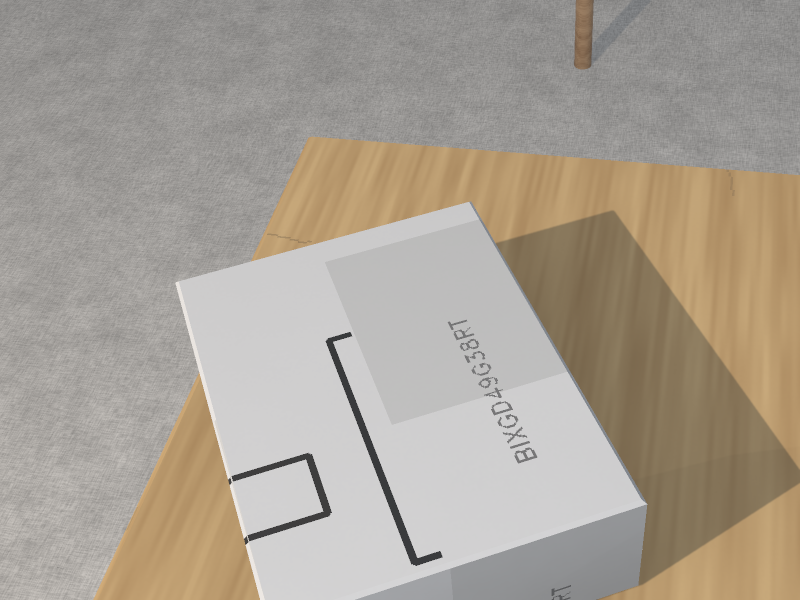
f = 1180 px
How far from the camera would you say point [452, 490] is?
21.4 cm

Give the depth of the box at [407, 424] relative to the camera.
22.6 cm

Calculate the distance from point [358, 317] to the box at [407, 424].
3.1 cm

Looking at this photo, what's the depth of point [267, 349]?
24.3 cm

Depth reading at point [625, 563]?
22.1 cm

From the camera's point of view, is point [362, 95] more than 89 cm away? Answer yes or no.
Yes

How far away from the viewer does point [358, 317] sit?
24.7 cm

